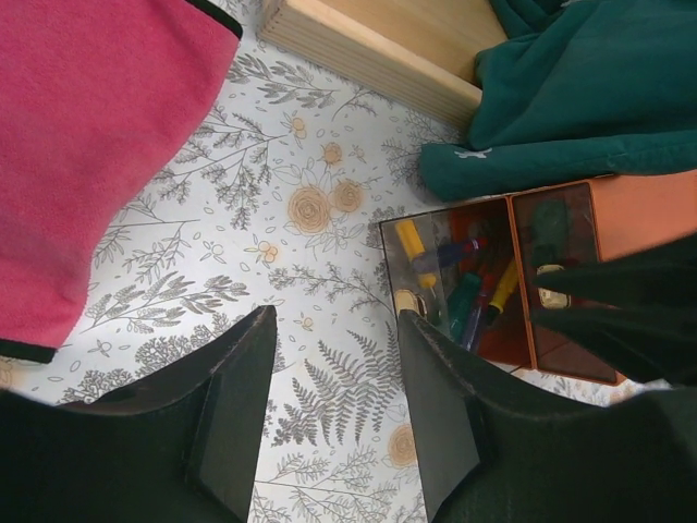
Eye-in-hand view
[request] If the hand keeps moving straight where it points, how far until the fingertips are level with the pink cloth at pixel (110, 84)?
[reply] 18.1cm
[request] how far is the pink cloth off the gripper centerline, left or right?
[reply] left 14.8cm
